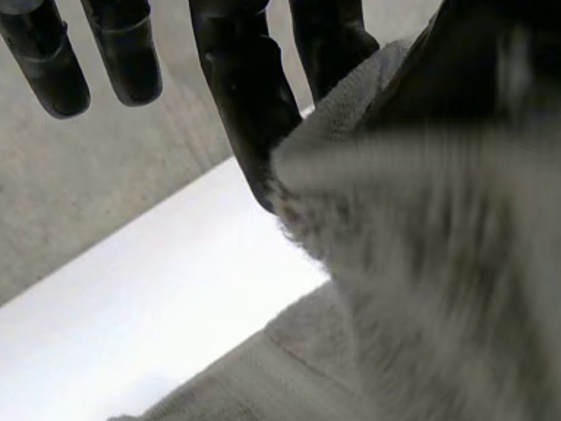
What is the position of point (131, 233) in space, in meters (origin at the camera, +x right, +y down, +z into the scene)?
(-0.160, 0.026, 0.626)

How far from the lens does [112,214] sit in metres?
0.652

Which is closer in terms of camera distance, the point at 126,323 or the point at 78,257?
the point at 126,323

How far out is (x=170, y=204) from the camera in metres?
0.653

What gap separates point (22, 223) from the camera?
0.603m

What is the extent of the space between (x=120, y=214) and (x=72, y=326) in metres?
0.199

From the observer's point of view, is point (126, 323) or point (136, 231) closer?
point (126, 323)

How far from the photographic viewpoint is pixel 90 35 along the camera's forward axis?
614 millimetres

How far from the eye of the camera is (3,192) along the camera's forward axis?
1.940 ft

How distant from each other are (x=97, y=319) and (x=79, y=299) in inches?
2.48

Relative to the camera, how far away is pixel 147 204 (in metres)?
0.671

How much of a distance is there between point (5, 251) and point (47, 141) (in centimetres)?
12.1

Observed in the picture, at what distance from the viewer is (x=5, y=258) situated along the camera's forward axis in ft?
1.964

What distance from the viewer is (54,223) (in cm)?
62.1

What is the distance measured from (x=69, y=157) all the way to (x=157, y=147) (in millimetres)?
97

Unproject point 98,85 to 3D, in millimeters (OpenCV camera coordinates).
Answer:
(-190, -129, 626)

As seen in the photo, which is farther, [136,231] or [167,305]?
[136,231]

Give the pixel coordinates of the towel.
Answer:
[541,346]
